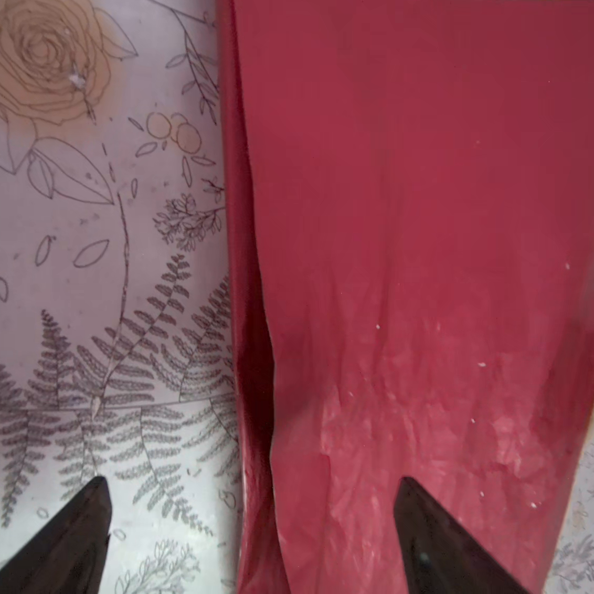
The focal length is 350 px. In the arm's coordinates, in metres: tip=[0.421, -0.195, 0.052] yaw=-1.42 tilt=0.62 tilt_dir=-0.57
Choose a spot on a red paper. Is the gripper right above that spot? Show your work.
Red paper: at (453, 131)
Going straight down, the gripper lands at: (204, 439)
Offset right in the image ≈ 0.093 m
Offset up in the image ≈ 0.110 m
Image right, in the arm's axes = (cos(yaw), sin(yaw)) = (cos(-1.42), sin(-1.42)) = (0.150, -0.989)
Image up, in the arm's axes = (-sin(yaw), cos(yaw)) = (0.989, 0.150)
Move = offset right × image right + offset up × image up = 0.093 × (0.150, -0.989) + 0.110 × (0.989, 0.150) = (0.123, -0.075) m
Target = tip + move = (0.421, -0.195) + (0.123, -0.075) = (0.544, -0.270) m
Length of the move = √(0.123² + (-0.075)²) = 0.144 m
Lined up (within 0.02 m)? 0.144 ≥ 0.02, so no
